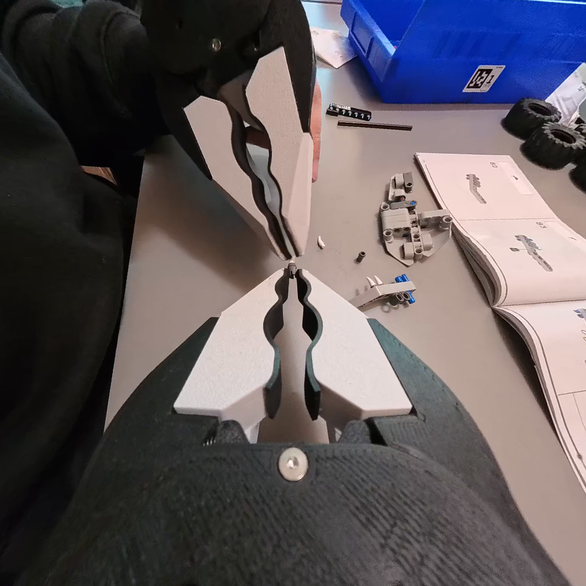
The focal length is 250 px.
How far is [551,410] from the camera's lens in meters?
0.167

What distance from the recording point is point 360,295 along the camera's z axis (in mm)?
183

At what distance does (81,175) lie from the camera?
17.2 cm

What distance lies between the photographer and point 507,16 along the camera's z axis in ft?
0.877

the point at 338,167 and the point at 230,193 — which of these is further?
the point at 338,167

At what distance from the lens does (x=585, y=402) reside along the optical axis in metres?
0.170

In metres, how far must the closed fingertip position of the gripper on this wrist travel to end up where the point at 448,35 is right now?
0.345

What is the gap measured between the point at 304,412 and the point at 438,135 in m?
0.365

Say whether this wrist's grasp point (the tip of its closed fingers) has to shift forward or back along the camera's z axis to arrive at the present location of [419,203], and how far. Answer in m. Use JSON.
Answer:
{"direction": "forward", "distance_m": 0.101}

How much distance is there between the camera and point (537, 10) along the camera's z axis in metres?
0.267

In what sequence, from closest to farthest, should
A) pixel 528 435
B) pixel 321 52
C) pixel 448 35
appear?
pixel 528 435 < pixel 448 35 < pixel 321 52

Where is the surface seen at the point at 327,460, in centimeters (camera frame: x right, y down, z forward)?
(0.7, 3.4, 5.0)

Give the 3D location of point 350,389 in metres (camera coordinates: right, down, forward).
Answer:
(0.016, 0.027, 0.068)

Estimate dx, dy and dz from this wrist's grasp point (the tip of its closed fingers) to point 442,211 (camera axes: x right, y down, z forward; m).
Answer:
(0.130, -0.057, 0.061)

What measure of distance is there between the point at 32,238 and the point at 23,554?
0.152 m

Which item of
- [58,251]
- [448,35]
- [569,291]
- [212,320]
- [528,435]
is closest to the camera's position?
[212,320]

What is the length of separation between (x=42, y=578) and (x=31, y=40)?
332 millimetres

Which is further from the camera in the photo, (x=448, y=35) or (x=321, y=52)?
(x=321, y=52)

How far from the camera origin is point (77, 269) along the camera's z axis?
0.146 metres

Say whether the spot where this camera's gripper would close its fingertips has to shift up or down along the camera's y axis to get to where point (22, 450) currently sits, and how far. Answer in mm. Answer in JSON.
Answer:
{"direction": "down", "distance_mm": 87}

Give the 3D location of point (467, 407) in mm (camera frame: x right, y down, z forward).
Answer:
(118, 78, 167)

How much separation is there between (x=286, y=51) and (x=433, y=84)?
31.5 centimetres

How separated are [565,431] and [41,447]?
30.5 centimetres

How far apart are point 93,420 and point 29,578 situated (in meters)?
0.133

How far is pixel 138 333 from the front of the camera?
17.0 cm

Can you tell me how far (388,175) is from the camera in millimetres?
270

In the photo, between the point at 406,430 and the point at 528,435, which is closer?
the point at 406,430
